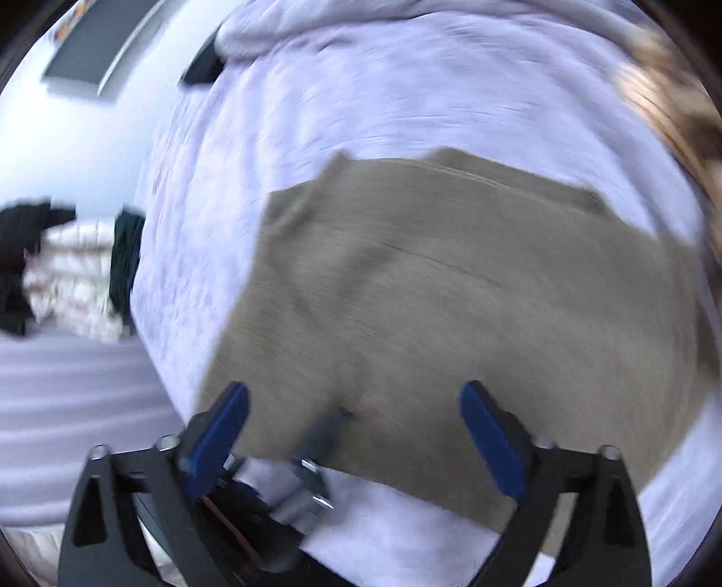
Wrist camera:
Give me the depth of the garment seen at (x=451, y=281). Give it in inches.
approx. 7.4 in

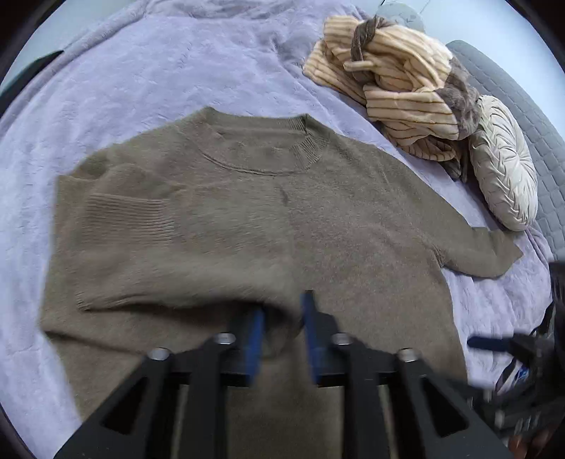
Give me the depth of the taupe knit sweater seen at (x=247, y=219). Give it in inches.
approx. 5.6 in

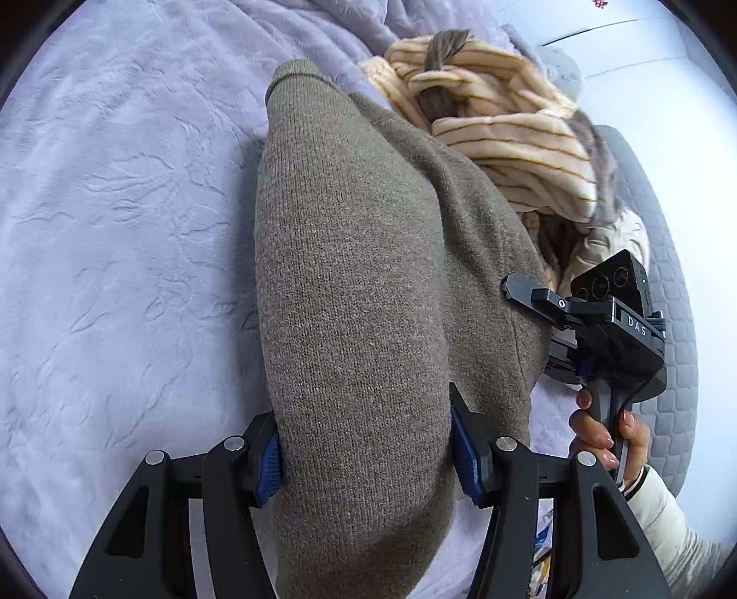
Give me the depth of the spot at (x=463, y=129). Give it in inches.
approx. 8.2 in

